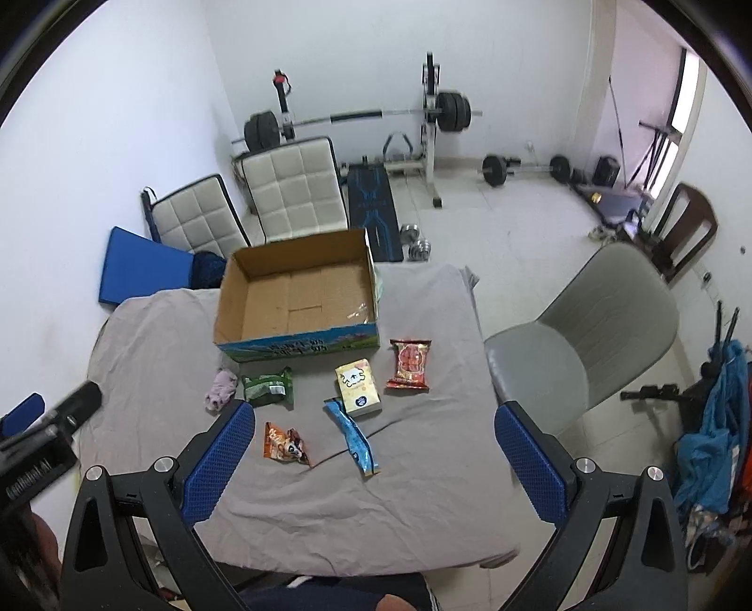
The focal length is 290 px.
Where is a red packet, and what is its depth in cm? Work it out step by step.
Position in the image: (410, 364)
Endpoints: (407, 389), (409, 339)
Span in the image = √((409 - 407)² + (389 - 339)²) = 50 px
Real span ≈ 10.3 cm
Distance = focal length × real span / span in the image = 290 × 10.3 / 50 = 59.7 cm
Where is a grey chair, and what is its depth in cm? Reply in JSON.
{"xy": [592, 320], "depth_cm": 73.1}
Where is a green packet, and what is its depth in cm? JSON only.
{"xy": [269, 387], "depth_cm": 54.0}
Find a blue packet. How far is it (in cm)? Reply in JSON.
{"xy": [354, 437], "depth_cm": 49.3}
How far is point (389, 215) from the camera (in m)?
1.676
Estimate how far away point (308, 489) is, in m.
0.451
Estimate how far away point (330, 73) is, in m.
1.456
